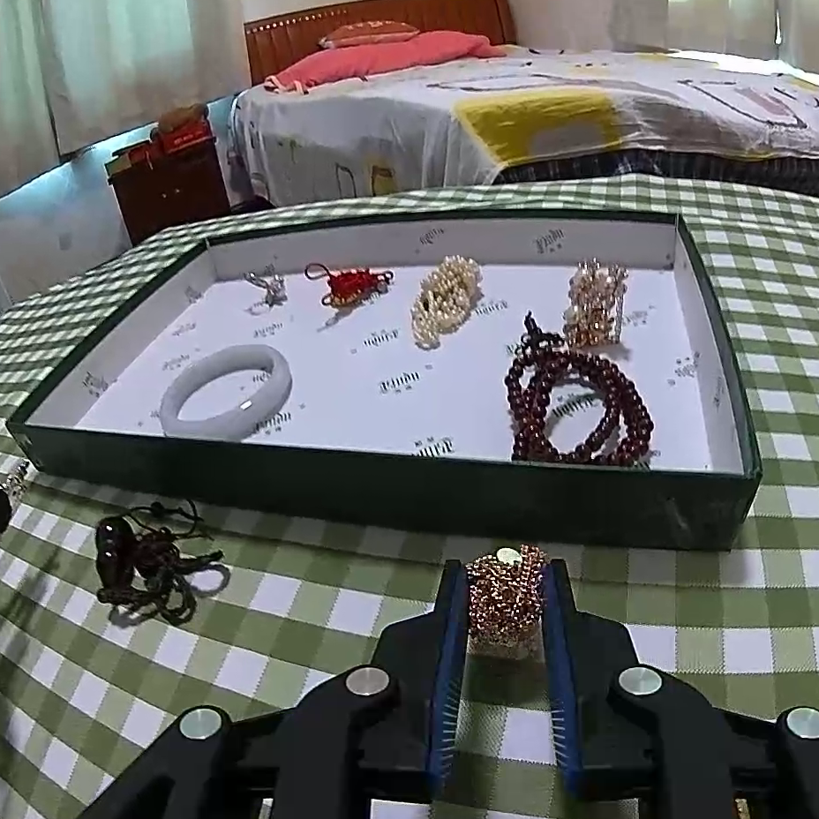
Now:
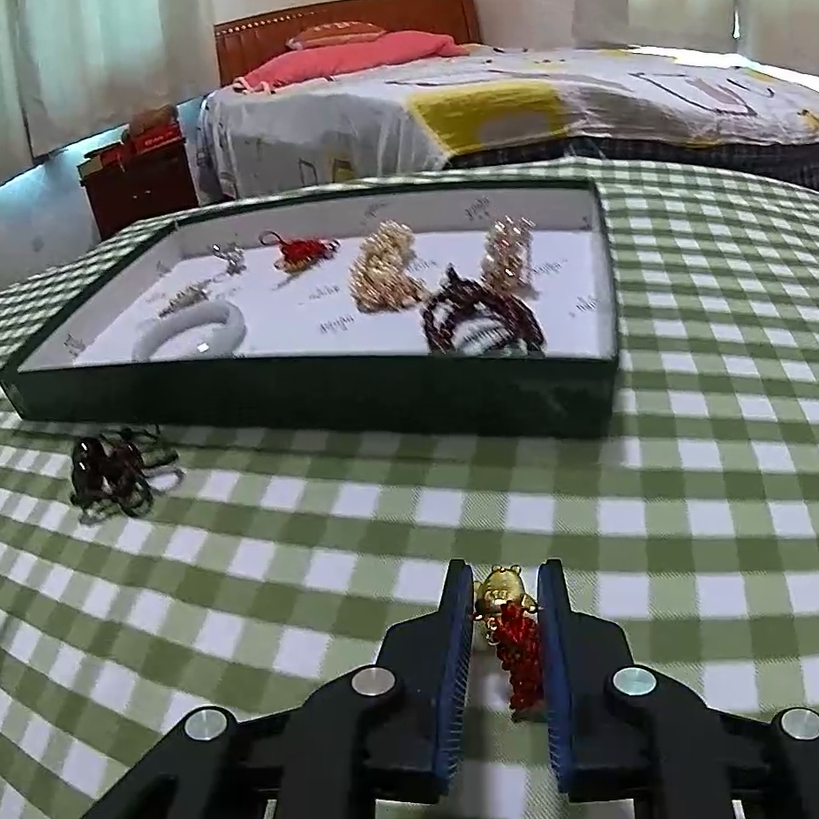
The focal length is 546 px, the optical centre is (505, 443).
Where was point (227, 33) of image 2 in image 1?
[257, 32]
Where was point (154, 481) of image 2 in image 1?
[194, 577]
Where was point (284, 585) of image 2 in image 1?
hidden
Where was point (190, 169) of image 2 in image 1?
[220, 168]
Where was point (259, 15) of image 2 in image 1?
[291, 13]
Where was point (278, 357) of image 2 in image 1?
[341, 451]
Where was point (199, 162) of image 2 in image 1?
[230, 161]
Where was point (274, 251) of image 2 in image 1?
[321, 285]
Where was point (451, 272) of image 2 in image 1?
[530, 322]
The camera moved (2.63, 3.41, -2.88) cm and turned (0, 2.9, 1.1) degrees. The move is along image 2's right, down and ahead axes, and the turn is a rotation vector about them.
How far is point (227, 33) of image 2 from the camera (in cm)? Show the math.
Same point in image 1: (257, 32)
Lens distortion: too large to triangulate
Depth by eye ≈ 166.3 cm
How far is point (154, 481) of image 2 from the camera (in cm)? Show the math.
Same point in image 1: (194, 577)
Lens distortion: too large to triangulate
Depth by eye ≈ 18.7 cm
